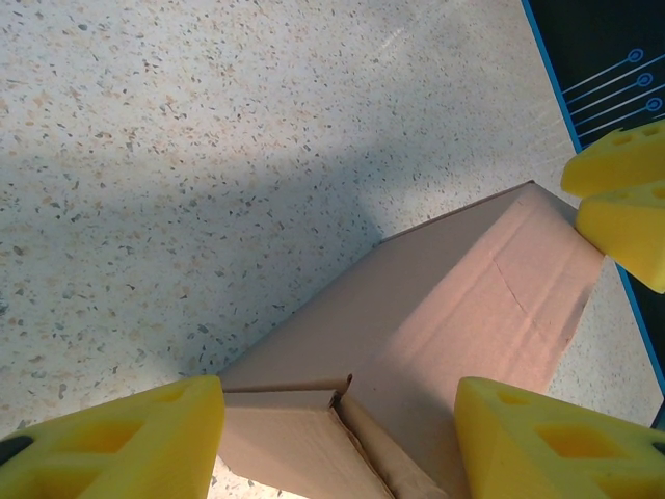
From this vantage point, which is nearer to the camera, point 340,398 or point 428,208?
point 340,398

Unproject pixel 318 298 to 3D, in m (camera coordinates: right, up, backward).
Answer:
(-0.007, -0.025, -0.205)

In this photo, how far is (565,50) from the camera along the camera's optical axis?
0.619m

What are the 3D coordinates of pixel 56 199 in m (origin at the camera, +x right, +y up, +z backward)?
(-0.106, 0.019, -0.154)

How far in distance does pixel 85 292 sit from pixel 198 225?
0.055 m

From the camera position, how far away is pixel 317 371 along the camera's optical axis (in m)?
0.108

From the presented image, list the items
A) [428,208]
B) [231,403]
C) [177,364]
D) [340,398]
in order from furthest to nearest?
1. [428,208]
2. [177,364]
3. [231,403]
4. [340,398]

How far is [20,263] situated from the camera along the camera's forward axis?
0.142 metres

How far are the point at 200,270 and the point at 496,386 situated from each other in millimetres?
138

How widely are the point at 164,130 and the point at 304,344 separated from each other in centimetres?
12.3

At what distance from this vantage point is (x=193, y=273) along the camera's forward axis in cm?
18.0

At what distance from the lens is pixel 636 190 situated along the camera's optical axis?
152mm

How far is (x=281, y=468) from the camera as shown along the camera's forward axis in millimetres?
129

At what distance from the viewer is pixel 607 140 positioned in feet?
0.654

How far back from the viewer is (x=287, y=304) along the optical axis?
207 millimetres

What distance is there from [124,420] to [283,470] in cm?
7.3

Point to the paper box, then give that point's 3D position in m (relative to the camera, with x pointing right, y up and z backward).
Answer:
[457,301], at (0.038, -0.016, -0.122)

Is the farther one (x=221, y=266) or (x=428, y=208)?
(x=428, y=208)
